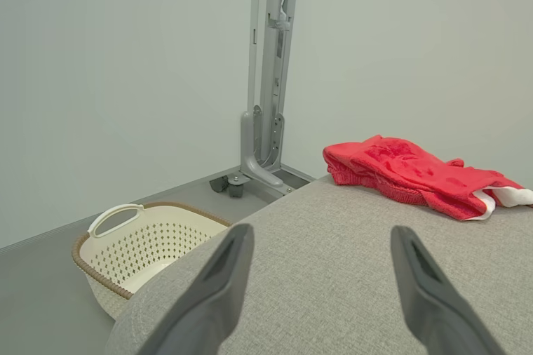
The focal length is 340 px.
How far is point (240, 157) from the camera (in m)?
1.027
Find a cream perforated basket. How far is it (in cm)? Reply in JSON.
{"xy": [119, 255], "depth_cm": 69.1}
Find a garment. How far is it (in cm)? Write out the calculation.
Pixel: (387, 164)
Endpoints: (324, 148), (519, 205)
Size in pixels = √((519 - 324)² + (205 - 148)²) = 203 px
Real size ≈ 25.8 cm
Depth = focal length · real size / size in pixels = 340 · 25.8 / 203 = 43.2 cm
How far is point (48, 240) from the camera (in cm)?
74.3
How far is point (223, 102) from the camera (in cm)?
89.9
